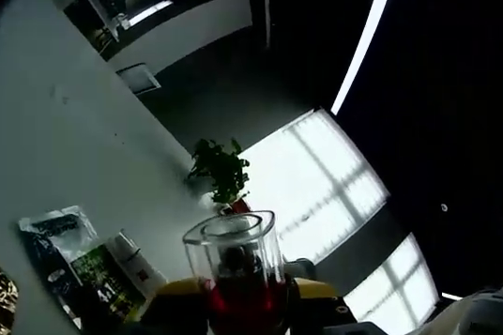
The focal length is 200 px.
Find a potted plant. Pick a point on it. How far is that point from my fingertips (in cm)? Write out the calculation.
Where the fingertips would meet: at (246, 266), depth ≈ 12.4 cm
Potted plant: at (219, 166), depth ≈ 99.9 cm
Forward = object depth - fingertip depth = 99.9 - 12.4 = 87.5 cm
Right of the fingertips ≈ -15.8 cm
Down from the fingertips ≈ -17.1 cm
Straight-line distance = sqrt(forward^2 + right^2 + down^2) = sqrt(87.5^2 + (-15.8)^2 + (-17.1)^2) = 90.5 cm
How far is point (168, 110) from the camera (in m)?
2.74
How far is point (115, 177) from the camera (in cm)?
34.3
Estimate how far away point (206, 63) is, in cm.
285.7
